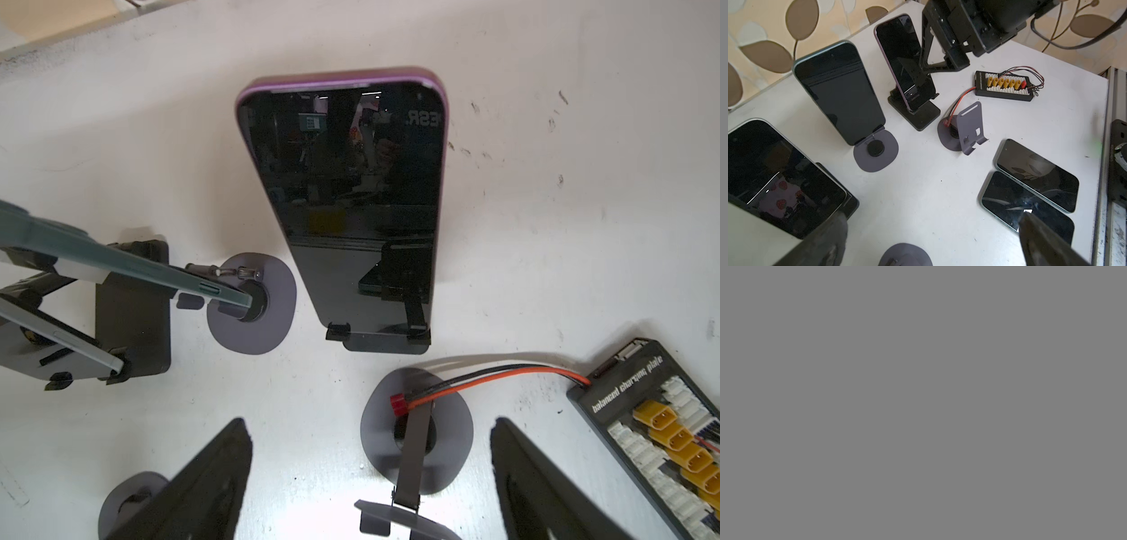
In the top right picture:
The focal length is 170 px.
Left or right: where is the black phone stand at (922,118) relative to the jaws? Looks like left.
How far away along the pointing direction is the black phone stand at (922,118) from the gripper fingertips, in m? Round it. Around 0.28 m to go.
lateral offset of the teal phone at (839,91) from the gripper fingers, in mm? For the teal phone at (839,91): 119 mm left.
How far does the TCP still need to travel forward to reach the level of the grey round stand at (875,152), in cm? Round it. 22 cm along the approach axis.
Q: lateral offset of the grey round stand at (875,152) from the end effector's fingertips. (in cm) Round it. Probably 11 cm left.
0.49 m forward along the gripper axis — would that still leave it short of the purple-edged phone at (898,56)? no
